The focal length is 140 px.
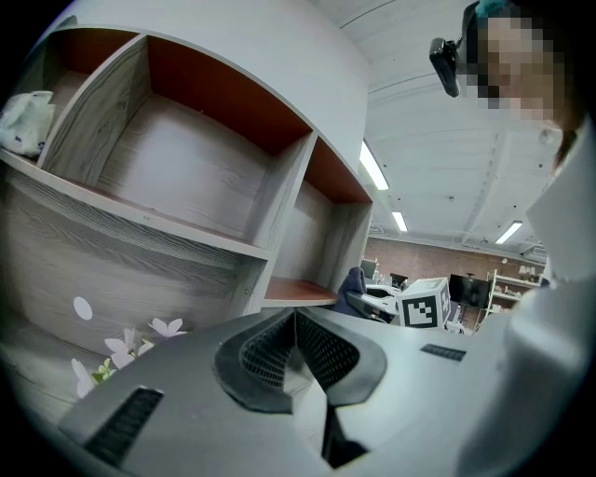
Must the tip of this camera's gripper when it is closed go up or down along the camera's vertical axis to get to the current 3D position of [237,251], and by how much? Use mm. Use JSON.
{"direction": "up", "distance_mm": 40}

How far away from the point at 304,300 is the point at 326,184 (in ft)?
0.938

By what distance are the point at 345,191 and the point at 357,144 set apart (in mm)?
356

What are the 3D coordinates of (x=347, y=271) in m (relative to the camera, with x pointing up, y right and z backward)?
(-0.086, 0.140, -0.352)

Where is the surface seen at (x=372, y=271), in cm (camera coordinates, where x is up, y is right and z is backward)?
(-53.8, 128.3, -212.7)

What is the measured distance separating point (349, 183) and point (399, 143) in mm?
2098

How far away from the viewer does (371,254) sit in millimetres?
4315

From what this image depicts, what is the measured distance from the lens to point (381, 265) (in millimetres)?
3994

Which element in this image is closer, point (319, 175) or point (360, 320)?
point (360, 320)

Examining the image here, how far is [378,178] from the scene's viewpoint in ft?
5.805

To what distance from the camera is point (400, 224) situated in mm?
3346

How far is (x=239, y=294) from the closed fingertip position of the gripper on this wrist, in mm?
144

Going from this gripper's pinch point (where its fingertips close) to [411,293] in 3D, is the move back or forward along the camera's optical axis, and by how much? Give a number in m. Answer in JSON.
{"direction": "forward", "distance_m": 0.058}

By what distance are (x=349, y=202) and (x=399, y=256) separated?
4527mm

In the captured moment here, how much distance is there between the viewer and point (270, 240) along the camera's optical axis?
186 millimetres

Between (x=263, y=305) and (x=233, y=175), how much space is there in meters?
0.239

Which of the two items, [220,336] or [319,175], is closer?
[220,336]

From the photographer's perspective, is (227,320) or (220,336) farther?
(227,320)

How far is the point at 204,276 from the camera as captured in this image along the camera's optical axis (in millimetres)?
237

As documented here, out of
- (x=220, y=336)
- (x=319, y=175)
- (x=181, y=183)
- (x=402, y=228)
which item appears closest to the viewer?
(x=220, y=336)

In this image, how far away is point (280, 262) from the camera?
0.351m

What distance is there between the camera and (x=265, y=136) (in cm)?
23.2

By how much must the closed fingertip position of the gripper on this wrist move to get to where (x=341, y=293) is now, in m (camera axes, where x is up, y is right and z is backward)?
(-0.071, 0.100, -0.193)

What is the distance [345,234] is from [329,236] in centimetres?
5.6

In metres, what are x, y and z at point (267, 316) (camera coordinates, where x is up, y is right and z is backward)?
(-0.054, -0.019, -0.090)

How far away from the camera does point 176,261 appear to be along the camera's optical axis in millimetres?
203

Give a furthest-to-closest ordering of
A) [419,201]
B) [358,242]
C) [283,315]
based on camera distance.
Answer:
[419,201], [358,242], [283,315]
